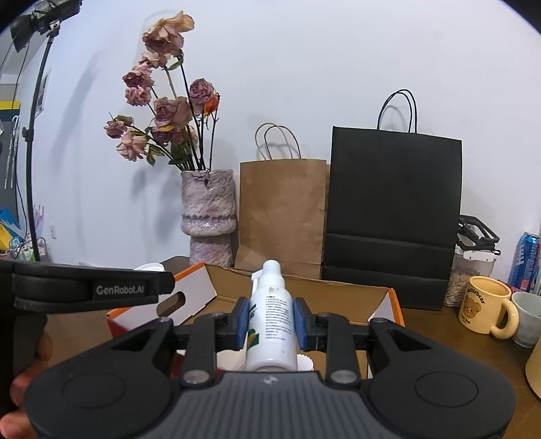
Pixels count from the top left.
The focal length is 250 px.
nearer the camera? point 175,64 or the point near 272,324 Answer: point near 272,324
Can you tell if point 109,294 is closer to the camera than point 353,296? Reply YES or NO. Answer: YES
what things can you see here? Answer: gripper, bottle, open box, two bags, vase of flowers, mugs, can
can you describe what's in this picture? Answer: a dark gripper is in front of a clear and white bottle and an open box on a wooden table, with paper bags, a vase of dried-looking flowers and some mugs behind.
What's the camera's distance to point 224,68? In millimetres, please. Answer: 557
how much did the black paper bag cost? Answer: can't tell from the photo
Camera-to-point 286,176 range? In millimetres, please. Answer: 520
